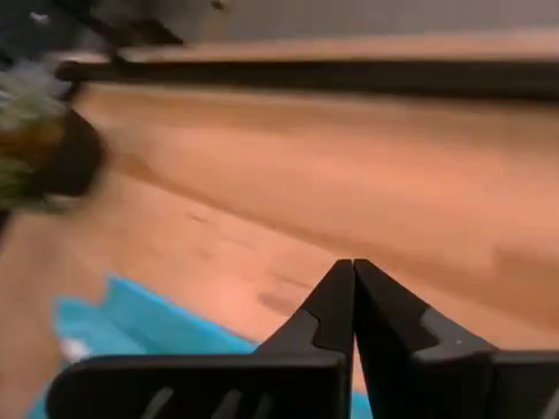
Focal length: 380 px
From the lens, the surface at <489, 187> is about 17 cm away.
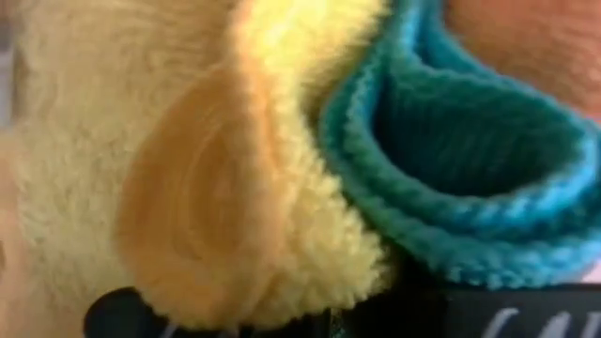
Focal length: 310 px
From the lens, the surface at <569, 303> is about 4 cm away.
